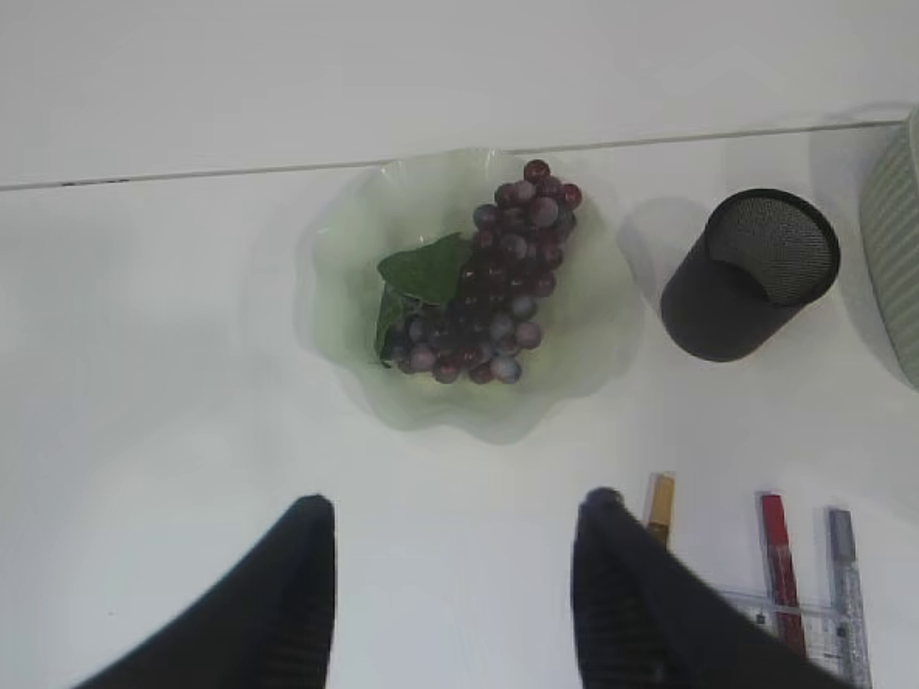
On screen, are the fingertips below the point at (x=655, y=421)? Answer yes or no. Yes.
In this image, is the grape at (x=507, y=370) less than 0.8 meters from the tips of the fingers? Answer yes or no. Yes.
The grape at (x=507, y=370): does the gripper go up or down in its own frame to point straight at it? Down.
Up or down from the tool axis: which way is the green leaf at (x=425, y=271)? Down.
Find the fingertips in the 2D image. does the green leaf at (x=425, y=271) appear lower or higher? Higher.
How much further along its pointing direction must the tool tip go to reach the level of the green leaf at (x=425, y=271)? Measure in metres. 0.40 meters.
